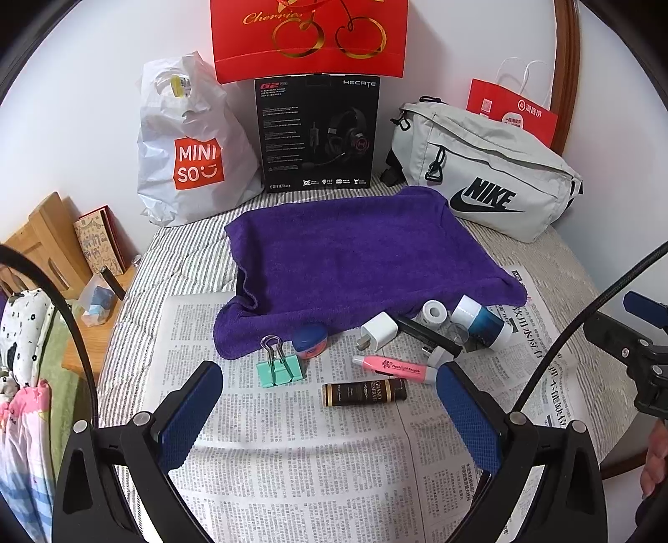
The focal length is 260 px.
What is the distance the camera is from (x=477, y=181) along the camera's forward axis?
362 millimetres

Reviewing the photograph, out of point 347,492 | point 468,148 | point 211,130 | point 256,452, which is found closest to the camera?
point 347,492

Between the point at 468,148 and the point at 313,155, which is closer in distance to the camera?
the point at 468,148

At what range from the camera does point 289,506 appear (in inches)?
6.20

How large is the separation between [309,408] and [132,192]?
0.67 m

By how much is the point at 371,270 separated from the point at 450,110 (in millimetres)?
331

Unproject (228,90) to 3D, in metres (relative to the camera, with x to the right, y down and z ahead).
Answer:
(-0.188, -0.368, 0.339)

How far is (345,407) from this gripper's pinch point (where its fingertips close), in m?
0.12

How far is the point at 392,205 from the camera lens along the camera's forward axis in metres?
0.40

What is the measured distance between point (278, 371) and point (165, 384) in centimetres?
13.5

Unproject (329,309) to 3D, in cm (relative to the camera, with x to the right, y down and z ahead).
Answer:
(0.0, 1.9, 25.5)

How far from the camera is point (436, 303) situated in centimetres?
26.5

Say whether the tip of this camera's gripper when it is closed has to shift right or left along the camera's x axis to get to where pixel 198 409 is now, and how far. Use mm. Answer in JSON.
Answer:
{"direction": "left", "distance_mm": 50}

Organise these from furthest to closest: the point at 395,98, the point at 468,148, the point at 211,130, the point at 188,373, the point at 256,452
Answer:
the point at 395,98 → the point at 468,148 → the point at 211,130 → the point at 188,373 → the point at 256,452

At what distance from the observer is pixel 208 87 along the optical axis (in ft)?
0.80

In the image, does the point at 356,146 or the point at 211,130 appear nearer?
the point at 211,130

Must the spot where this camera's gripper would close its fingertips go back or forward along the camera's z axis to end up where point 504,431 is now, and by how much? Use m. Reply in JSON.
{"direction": "back", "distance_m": 0.074}

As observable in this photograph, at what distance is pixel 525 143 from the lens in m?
0.31

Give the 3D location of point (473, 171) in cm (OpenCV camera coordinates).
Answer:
(24.6, -20.5, 35.7)

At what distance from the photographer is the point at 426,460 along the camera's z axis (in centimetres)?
18.3

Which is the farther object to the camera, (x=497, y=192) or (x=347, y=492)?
(x=497, y=192)

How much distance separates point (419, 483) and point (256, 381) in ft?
0.61

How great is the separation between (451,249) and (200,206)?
427mm

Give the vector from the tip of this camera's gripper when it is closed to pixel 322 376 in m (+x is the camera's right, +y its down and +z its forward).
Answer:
(-0.007, 0.051, 0.117)

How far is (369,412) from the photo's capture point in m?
0.22

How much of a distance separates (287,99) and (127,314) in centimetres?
42.2

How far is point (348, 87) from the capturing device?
0.33 metres
